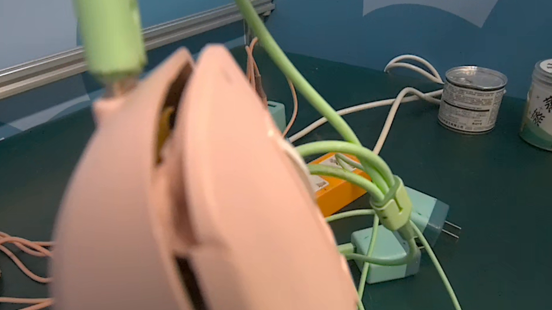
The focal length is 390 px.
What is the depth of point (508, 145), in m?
0.476
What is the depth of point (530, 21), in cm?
59.5
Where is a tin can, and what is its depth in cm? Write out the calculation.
Location: (473, 85)
Edges: (465, 132), (478, 66)
Span in the image = √((478 − 465)² + (132 − 66)²) = 67 px
Actual span ≈ 8.4 cm
Depth = focal length × actual span ÷ span in the image = 390 × 8.4 ÷ 67 = 48.9 cm
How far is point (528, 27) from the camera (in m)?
0.598
